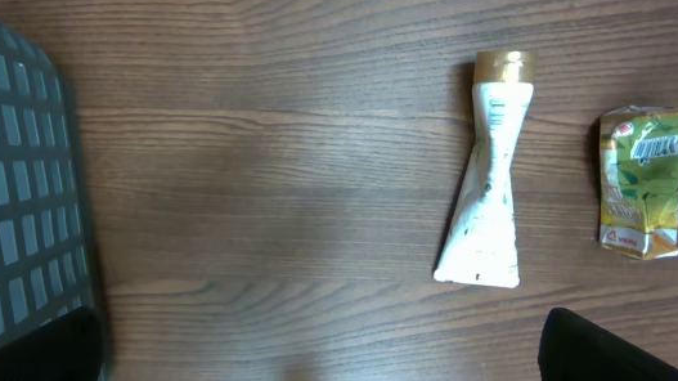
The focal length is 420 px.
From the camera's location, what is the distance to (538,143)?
0.405 meters

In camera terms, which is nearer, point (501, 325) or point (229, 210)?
point (229, 210)

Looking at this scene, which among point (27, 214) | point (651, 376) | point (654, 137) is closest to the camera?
point (651, 376)

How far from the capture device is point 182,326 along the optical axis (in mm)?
400

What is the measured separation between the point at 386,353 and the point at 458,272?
108mm

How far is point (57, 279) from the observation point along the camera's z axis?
0.969 ft

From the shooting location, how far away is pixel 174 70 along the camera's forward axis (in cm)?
37.7

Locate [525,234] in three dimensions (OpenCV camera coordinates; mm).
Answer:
(179, 43, 413)

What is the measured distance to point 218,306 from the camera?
400 mm

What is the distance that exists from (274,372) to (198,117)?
0.258 m

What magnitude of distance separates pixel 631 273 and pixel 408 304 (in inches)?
8.66

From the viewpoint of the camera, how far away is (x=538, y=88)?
40.0 centimetres

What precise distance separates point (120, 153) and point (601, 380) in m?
0.401

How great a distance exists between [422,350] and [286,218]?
7.37 inches

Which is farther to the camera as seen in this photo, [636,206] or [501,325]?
[501,325]

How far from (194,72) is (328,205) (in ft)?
0.576

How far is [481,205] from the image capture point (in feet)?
1.218

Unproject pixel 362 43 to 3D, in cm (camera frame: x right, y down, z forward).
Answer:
(2.1, -13.6, 38.6)

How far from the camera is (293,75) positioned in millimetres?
384

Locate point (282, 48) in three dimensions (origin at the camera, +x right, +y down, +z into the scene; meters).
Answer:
(-0.053, -0.131, 0.381)

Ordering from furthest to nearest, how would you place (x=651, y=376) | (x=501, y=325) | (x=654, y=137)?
1. (x=501, y=325)
2. (x=654, y=137)
3. (x=651, y=376)

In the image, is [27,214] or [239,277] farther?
[239,277]

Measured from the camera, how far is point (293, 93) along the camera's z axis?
0.386 metres
